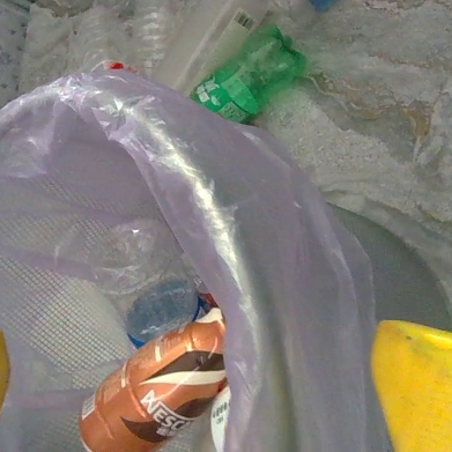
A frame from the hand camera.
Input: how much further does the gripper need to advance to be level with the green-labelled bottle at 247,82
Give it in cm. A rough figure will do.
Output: 35 centimeters.
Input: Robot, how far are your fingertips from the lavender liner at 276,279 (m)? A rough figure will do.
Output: 0.04 meters.
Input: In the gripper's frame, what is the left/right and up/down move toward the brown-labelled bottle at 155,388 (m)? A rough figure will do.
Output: 0.02 meters left / 0.16 meters down.
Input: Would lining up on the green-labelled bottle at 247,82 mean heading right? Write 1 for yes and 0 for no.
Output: 1
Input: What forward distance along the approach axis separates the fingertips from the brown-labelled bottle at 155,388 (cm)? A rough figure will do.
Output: 12 centimeters.
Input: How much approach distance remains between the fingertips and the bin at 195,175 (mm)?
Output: 50 millimeters.
